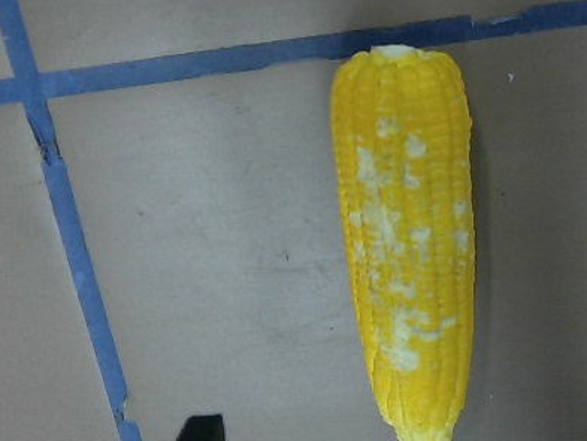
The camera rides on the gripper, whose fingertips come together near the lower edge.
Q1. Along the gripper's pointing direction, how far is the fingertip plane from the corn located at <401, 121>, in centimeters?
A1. 7.5 centimeters.

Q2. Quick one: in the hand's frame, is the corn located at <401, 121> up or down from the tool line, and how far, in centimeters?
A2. 6.9 centimeters up.

